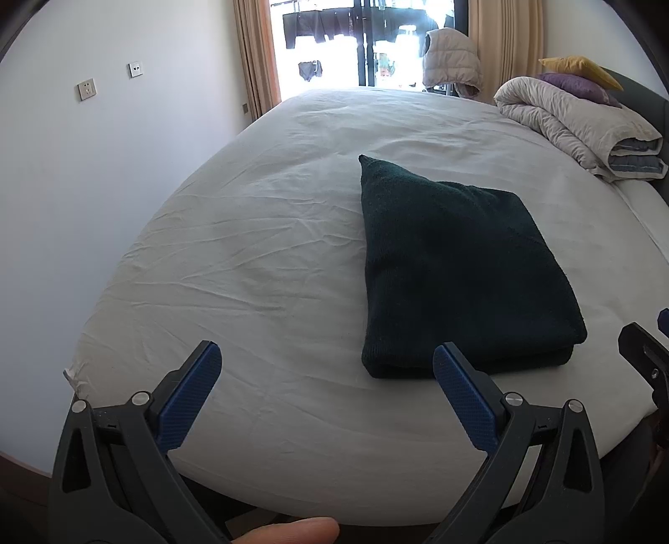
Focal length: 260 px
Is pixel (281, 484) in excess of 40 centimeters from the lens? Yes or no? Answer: no
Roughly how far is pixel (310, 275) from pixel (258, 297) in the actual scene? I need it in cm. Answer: They're about 7.0 centimeters apart.
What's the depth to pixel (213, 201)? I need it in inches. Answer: I'd say 18.7 inches.
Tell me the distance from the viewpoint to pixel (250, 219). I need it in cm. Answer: I'd say 41.0 centimeters.
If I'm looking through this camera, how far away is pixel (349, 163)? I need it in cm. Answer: The camera is 52.7 centimeters from pixel (349, 163).
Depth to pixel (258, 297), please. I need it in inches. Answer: 12.1 inches.
